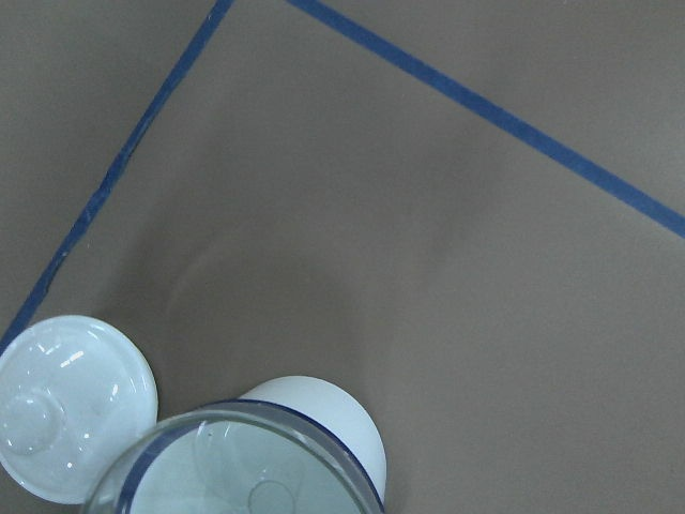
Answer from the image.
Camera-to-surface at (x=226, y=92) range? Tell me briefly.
Close to 12.0 in.

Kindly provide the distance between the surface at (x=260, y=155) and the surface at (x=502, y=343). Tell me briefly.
Around 6.9 in, point to point.

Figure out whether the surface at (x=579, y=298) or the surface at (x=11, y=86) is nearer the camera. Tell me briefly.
The surface at (x=579, y=298) is nearer the lens.

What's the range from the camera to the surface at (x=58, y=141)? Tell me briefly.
Maybe 12.5 in.

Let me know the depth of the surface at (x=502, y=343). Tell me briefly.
Its depth is about 10.7 in.

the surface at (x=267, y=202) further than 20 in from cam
no

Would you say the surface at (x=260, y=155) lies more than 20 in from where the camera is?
no

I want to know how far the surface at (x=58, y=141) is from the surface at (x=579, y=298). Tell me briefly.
Straight line: 12.9 in.

